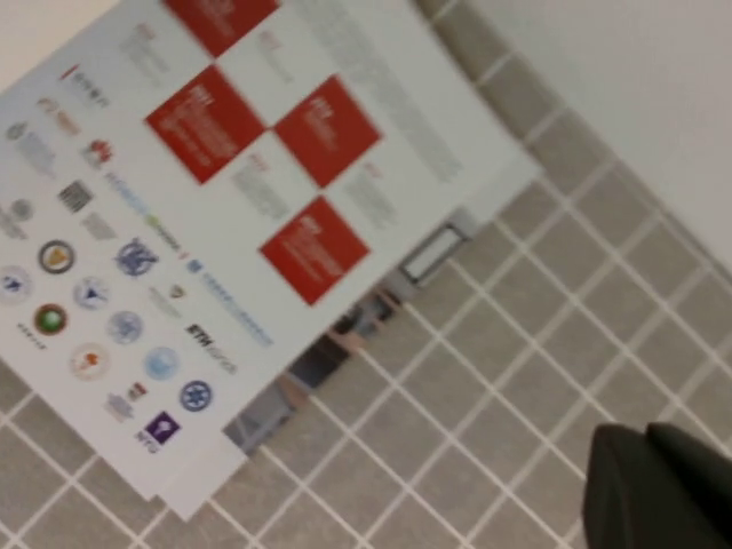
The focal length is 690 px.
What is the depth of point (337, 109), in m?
0.401
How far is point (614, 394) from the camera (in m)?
0.450
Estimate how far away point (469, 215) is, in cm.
43.0
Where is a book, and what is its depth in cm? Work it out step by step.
Location: (229, 172)
Endpoints: (67, 42), (339, 316)
Apparent span = √((339 - 67)² + (316 - 42)²) = 386 px
Physical span ≈ 20.9 cm
Depth = focal length · physical span / apparent span = 690 · 20.9 / 386 = 37.4 cm
